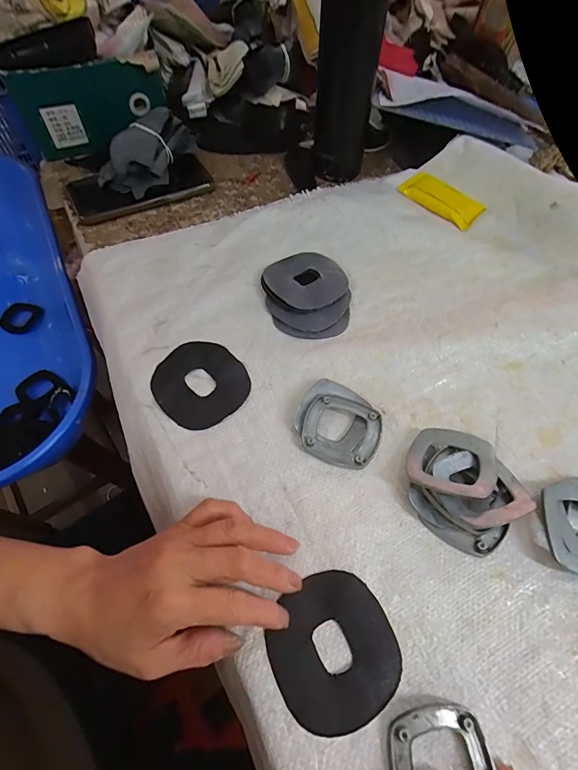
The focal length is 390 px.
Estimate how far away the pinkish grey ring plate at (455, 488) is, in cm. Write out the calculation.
Edges: (405, 464), (496, 465)
Actual size ≈ 6.8 cm
Size in pixels = √((496 − 405)² + (465 − 464)²) = 91 px
Distance from the camera = focal length × actual size / size in pixels = 390 × 6.8 / 91 = 29.1 cm
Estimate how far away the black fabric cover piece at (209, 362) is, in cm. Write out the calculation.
Edges: (167, 417), (233, 354)
Actual size ≈ 7.9 cm
Size in pixels = √((233 − 167)² + (417 − 354)²) = 91 px
Distance from the camera = focal length × actual size / size in pixels = 390 × 7.9 / 91 = 33.9 cm
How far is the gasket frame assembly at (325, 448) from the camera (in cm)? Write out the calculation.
Edges: (298, 406), (377, 449)
Actual size ≈ 7.4 cm
Size in pixels = √((377 − 298)² + (449 − 406)²) = 90 px
Distance from the camera = focal length × actual size / size in pixels = 390 × 7.4 / 90 = 32.1 cm
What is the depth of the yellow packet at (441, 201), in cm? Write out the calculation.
Edges: (407, 179), (475, 219)
Actual size ≈ 9.7 cm
Size in pixels = √((475 − 407)² + (219 − 179)²) = 79 px
Distance from the camera = focal length × actual size / size in pixels = 390 × 9.7 / 79 = 47.9 cm
